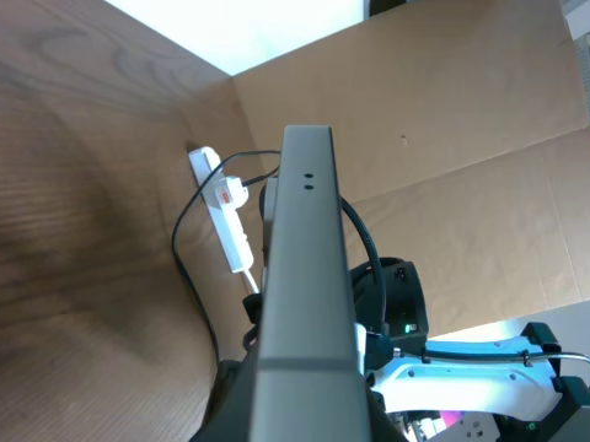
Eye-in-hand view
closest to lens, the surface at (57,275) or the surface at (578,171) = surface at (57,275)
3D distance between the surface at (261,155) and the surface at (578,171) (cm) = 75.8
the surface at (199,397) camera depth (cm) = 45.6
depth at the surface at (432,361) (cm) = 34.5
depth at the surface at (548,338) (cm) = 37.5
